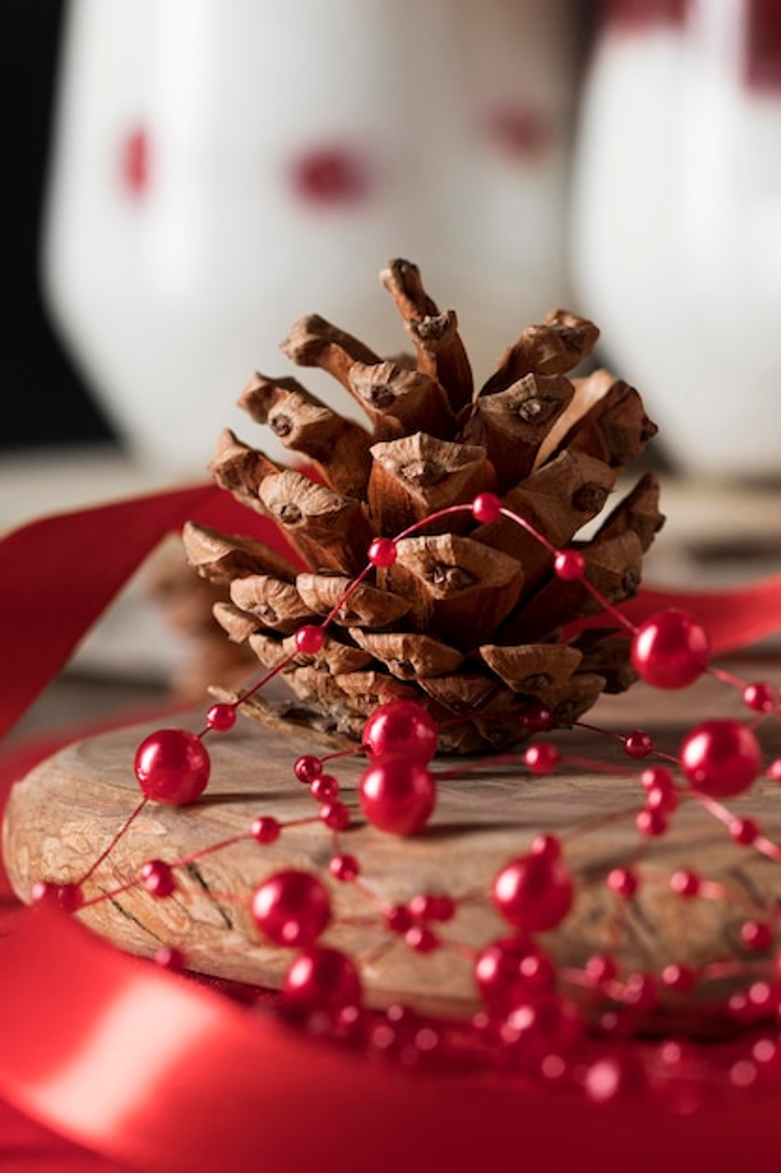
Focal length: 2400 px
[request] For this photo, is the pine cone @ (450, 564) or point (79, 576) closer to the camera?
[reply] the pine cone @ (450, 564)
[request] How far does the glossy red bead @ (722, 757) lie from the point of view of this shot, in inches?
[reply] 9.4 in
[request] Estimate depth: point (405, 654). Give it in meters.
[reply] 0.259 m
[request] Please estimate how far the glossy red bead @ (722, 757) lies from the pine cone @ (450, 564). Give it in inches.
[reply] 1.4 in
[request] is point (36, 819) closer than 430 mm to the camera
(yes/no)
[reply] yes
